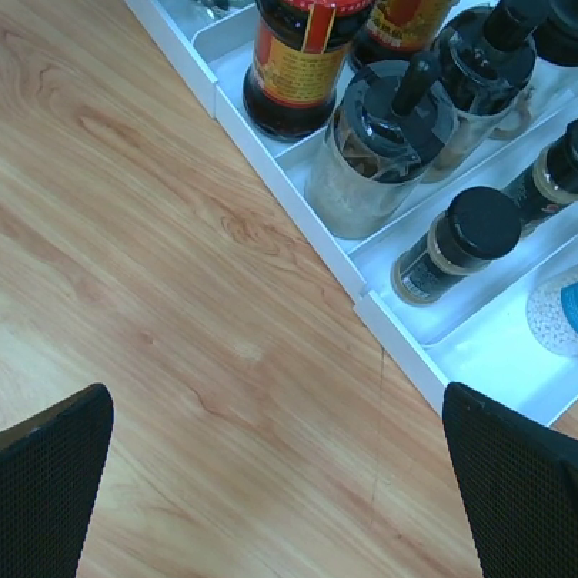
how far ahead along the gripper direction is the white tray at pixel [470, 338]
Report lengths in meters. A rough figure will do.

That'd be 0.16 metres.

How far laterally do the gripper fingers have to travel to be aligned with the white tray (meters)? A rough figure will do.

Looks like 0.13 metres right.

